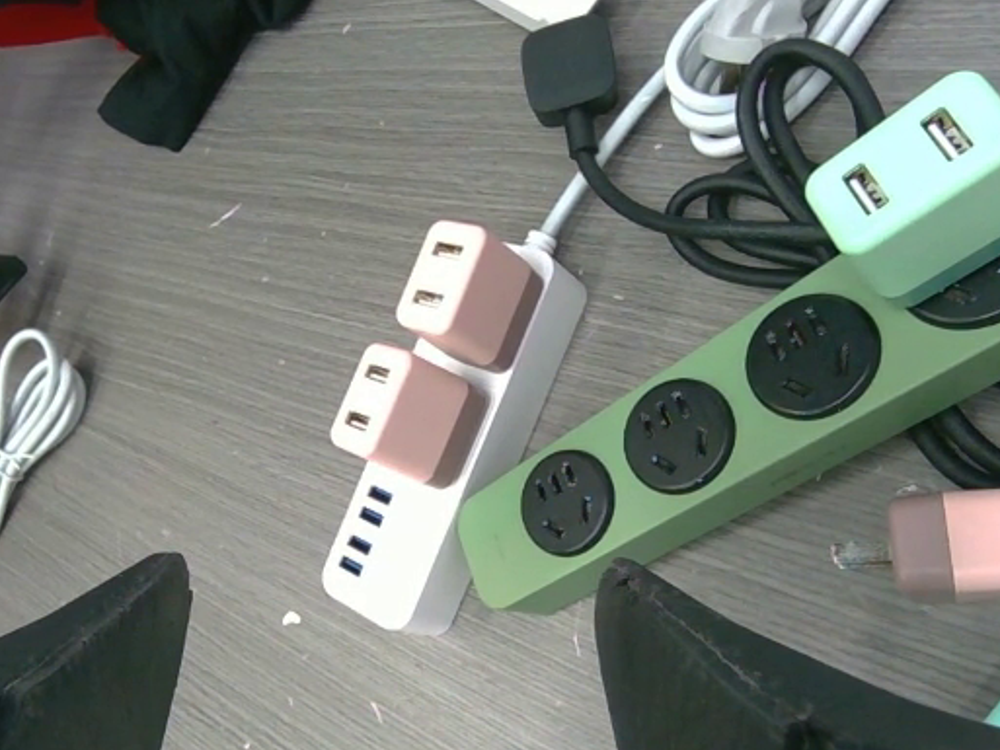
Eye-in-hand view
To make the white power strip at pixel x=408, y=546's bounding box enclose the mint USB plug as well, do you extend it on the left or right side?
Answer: right
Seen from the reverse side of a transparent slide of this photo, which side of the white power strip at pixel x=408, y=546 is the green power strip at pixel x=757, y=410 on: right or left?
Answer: left
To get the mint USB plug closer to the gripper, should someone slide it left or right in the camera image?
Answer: left
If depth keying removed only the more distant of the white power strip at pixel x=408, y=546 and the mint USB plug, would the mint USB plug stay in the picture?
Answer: yes
